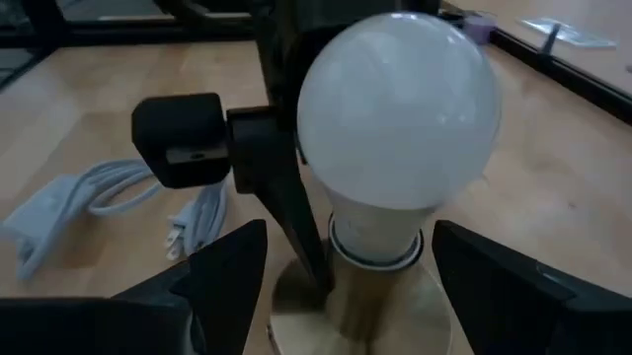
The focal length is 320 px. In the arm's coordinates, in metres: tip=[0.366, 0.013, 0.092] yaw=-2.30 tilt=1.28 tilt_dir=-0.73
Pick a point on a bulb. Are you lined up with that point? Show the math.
Bulb: at (401, 117)
Spot straight below the gripper: (349, 233)
Offset right in the picture ≈ 0.009 m
Offset up in the picture ≈ -0.004 m
Picture right, in the arm's axes = (cos(yaw), sin(yaw)) = (cos(-2.30), sin(-2.30)) = (-0.666, -0.746)
Picture up, in the arm's axes = (-sin(yaw), cos(yaw)) = (0.746, -0.666)
Move = offset right · picture right + offset up · picture up = 0.009 · (-0.666, -0.746) + (-0.004) · (0.746, -0.666) = (-0.009, -0.004) m
Target = tip + move = (0.366, 0.013) + (-0.009, -0.004) = (0.357, 0.009) m
Length of the move = √((-0.009)² + (-0.004)²) = 0.010 m
Lined up (within 0.02 m)? 0.010 < 0.02, so yes
